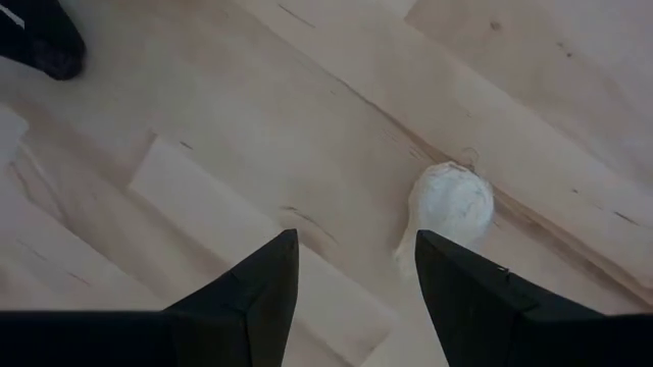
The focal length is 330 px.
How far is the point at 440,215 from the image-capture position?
16.5cm

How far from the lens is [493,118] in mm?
183

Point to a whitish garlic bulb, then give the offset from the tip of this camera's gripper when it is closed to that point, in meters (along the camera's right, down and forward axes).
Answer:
(452,202), offset (0.050, -0.010, 0.054)

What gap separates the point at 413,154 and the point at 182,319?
0.558 ft

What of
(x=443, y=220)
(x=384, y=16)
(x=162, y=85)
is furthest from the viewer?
(x=162, y=85)

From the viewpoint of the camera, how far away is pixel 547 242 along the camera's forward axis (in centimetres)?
18.6

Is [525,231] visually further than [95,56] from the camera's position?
No

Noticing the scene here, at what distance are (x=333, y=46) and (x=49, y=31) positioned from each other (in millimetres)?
163

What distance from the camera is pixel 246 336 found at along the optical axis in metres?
0.057

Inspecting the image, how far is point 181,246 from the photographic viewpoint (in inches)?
8.46

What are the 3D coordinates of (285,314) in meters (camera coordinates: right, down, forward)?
(-0.011, 0.033, 0.085)

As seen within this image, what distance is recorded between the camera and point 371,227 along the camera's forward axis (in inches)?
7.79

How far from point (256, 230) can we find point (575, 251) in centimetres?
18.5

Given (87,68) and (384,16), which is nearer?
(384,16)

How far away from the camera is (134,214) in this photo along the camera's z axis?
216mm

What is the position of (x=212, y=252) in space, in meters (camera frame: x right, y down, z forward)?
(-0.075, 0.042, 0.212)

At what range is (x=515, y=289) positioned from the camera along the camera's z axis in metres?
0.067

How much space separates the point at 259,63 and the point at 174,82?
2.16 inches
